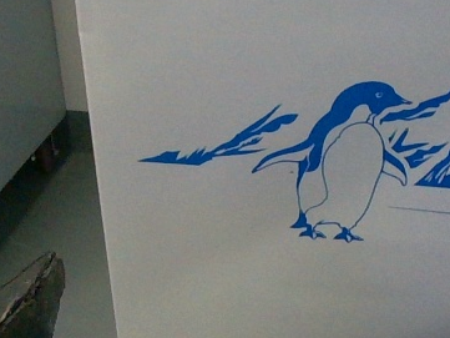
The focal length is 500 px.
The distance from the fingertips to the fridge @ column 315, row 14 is 0.232 m.
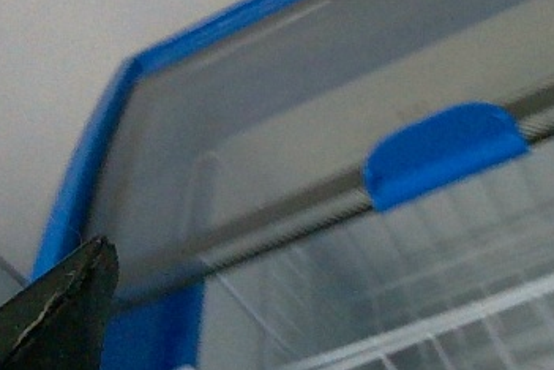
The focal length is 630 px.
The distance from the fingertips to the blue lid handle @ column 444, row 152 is 0.204 m.
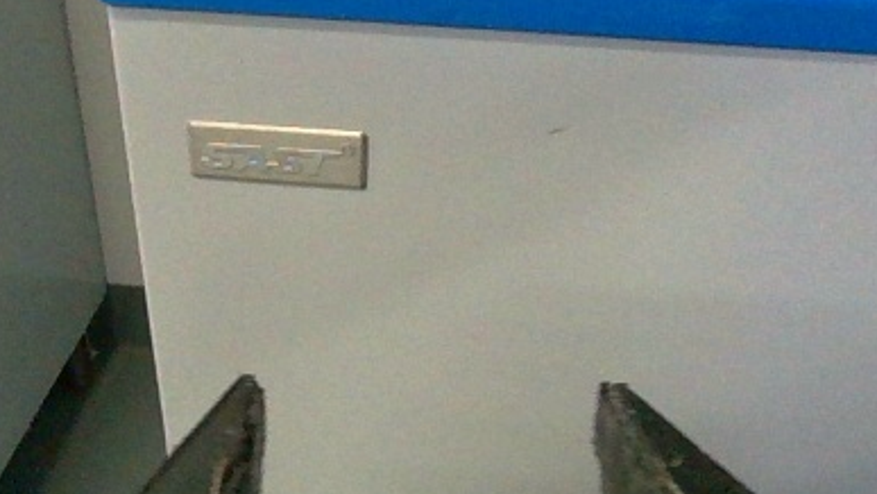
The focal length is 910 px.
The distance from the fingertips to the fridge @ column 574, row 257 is 0.270 m.
